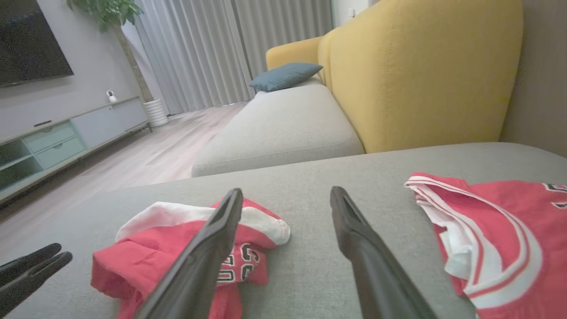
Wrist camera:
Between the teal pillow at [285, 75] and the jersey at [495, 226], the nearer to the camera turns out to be the jersey.
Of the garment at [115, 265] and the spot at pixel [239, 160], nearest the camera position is the garment at [115, 265].
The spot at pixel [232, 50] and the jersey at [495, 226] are 3.9 metres apart.
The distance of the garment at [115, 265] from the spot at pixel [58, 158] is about 2.5 metres.
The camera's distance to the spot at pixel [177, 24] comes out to 3.3 metres.
